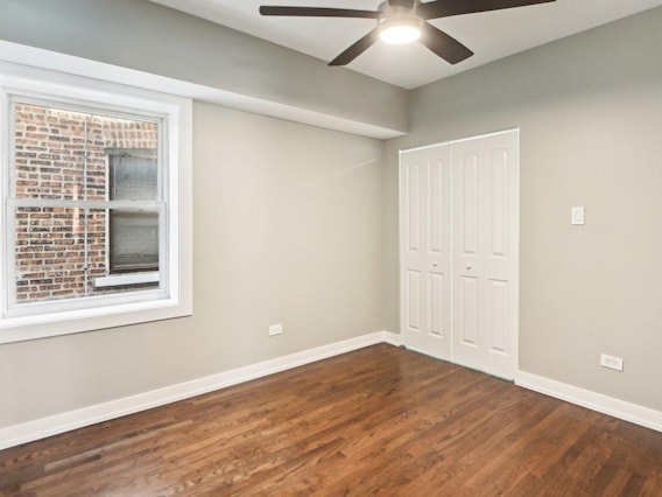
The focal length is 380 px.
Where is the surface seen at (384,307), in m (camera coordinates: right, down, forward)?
(0.63, 0.70, 4.49)

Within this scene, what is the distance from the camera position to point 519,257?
3.25 meters

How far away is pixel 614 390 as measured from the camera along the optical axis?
272cm

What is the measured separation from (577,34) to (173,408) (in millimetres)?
4150

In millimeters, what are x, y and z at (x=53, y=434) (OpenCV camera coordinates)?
(-1788, 1198, 2459)

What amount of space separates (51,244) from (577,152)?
3.89 m

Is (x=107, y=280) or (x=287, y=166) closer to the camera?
(x=107, y=280)

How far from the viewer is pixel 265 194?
11.3 ft

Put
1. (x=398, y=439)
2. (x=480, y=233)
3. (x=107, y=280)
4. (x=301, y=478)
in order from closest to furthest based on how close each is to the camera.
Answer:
(x=301, y=478), (x=398, y=439), (x=107, y=280), (x=480, y=233)

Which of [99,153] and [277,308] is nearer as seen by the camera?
[99,153]

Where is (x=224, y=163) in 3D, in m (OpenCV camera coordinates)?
(-0.90, -0.71, 3.20)

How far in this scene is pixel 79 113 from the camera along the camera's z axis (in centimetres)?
273

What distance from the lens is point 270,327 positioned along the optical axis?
352 cm

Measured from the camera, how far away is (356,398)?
297 centimetres

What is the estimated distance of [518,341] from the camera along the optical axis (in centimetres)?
327

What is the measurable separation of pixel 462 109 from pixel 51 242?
3.59 meters

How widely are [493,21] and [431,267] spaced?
2212mm

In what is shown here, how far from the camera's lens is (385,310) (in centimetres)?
448

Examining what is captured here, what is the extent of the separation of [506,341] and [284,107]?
2.80 meters

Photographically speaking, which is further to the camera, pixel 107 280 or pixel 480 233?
pixel 480 233

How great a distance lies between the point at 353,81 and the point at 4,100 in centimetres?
267

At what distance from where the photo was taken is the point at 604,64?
2.74 meters

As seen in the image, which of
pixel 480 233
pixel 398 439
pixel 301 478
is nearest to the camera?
pixel 301 478
